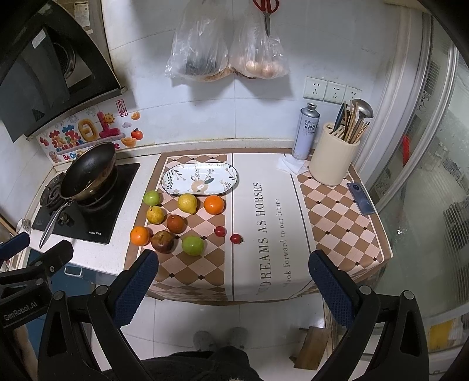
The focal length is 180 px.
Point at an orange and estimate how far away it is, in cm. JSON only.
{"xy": [214, 204], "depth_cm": 54.0}
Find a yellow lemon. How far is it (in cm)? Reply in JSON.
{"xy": [188, 201], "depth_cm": 53.6}
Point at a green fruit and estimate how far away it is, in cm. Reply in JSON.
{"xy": [193, 245], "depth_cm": 45.8}
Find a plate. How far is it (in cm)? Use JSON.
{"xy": [198, 179], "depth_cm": 64.4}
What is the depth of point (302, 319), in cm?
93.4
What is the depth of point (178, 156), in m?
0.742
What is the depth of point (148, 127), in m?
0.667
